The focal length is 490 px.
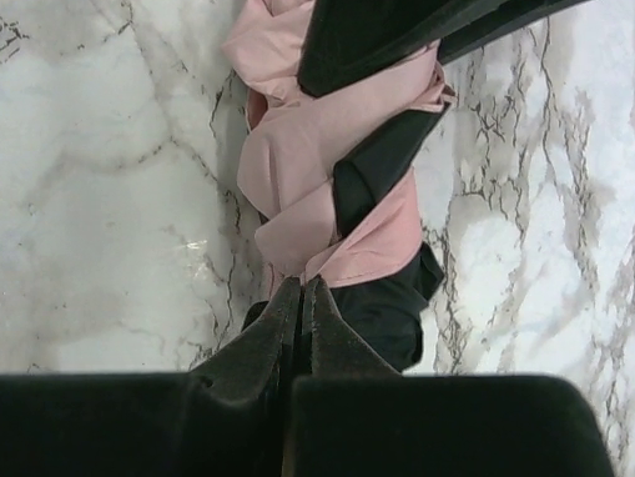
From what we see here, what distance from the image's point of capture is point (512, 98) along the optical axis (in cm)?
23.0

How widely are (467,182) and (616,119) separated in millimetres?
101

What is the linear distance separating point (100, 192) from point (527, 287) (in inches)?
8.87

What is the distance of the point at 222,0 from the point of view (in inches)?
6.70

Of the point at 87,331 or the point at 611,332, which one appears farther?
the point at 611,332

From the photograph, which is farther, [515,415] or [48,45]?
[48,45]

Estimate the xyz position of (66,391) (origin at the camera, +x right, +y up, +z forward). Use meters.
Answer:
(-0.017, -0.011, 0.034)

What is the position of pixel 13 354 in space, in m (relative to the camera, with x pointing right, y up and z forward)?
(-0.113, -0.043, 0.183)

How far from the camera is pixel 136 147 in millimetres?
176

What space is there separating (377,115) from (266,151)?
3.5 cm

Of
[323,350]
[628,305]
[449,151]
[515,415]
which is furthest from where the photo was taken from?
[628,305]

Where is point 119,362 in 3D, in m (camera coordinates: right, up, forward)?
(-0.080, -0.050, 0.200)

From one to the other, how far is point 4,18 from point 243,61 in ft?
0.244

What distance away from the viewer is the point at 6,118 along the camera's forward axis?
15.8 centimetres

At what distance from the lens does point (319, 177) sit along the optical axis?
0.473ft

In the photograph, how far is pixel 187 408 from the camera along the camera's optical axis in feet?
0.123

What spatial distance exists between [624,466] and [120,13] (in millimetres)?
460

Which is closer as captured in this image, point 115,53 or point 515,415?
point 515,415

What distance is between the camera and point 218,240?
19.9cm

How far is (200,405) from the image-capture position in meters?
0.040

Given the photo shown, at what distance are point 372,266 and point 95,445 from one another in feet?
0.407

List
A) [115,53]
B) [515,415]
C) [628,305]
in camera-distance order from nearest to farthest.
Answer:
[515,415] < [115,53] < [628,305]

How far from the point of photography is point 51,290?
0.181m
